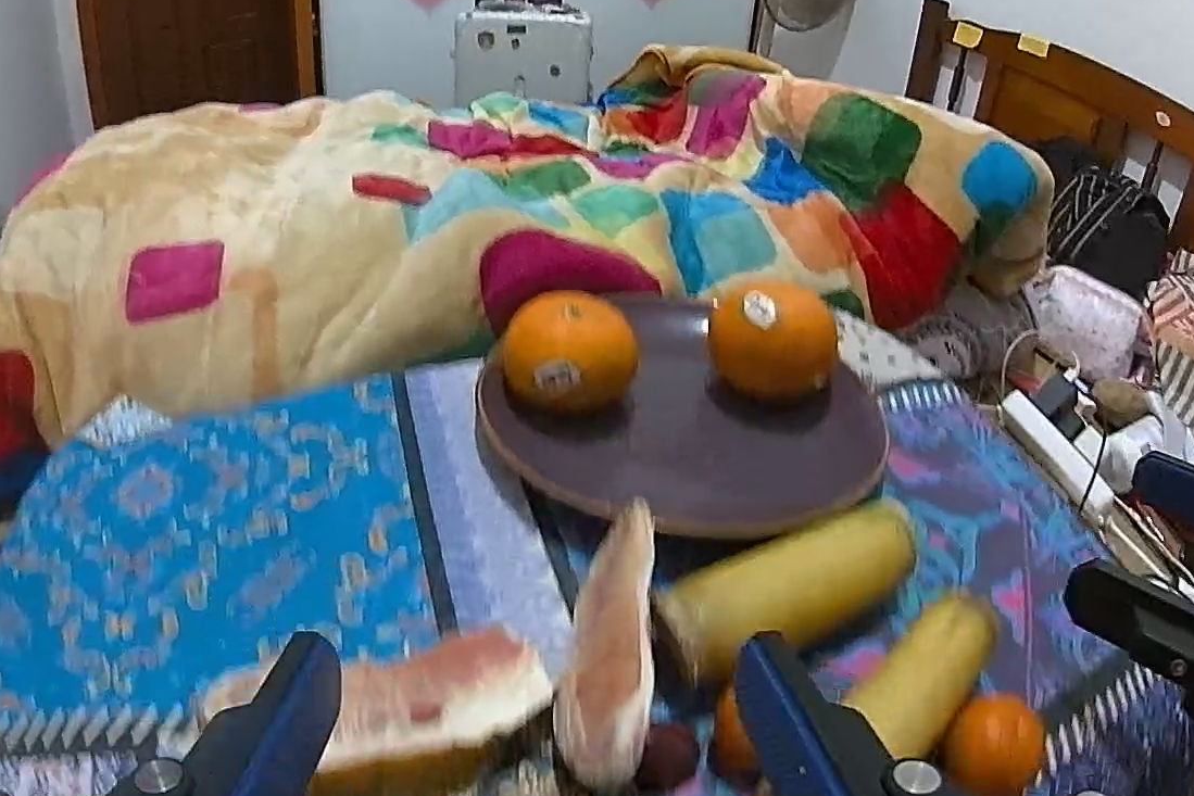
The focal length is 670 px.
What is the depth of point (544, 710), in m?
0.202
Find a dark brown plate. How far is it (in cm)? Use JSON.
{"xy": [715, 462], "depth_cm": 28.9}
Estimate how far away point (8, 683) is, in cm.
19.0
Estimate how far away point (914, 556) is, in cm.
21.8
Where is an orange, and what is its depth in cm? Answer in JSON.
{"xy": [570, 354], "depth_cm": 28.1}
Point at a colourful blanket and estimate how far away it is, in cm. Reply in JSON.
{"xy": [202, 256], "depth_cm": 49.5}
